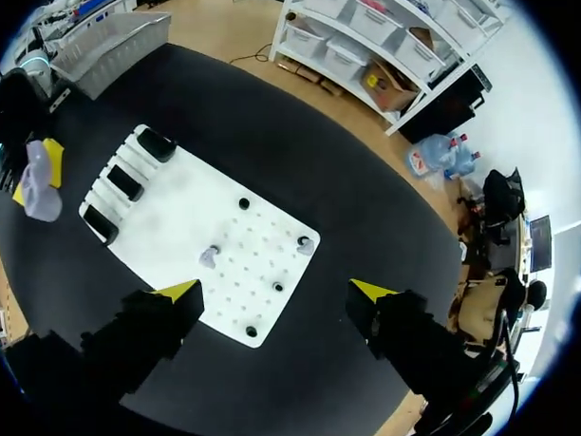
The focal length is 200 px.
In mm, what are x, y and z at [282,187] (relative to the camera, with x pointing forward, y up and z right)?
(248, 38, -10)

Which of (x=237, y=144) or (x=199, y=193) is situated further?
(x=237, y=144)

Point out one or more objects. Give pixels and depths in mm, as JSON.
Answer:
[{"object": "pale earbud", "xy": [209, 257], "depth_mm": 174}]

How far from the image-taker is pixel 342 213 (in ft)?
0.861

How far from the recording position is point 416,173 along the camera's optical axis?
1341mm

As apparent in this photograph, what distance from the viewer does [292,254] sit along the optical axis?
229mm

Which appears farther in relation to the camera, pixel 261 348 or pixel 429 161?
pixel 429 161

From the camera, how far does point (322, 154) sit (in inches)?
10.81

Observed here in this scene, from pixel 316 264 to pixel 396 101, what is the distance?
1443 mm

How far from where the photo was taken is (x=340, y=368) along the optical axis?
0.218 meters

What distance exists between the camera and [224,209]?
0.715 ft

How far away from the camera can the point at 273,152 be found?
0.255 metres

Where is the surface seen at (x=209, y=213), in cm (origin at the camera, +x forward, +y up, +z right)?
(21.2, 0.5, -9.1)

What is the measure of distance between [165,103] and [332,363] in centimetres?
45.0

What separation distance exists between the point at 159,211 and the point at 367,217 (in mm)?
271

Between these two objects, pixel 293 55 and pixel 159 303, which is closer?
pixel 159 303

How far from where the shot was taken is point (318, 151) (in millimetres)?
274

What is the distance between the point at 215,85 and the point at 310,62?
1.334 metres
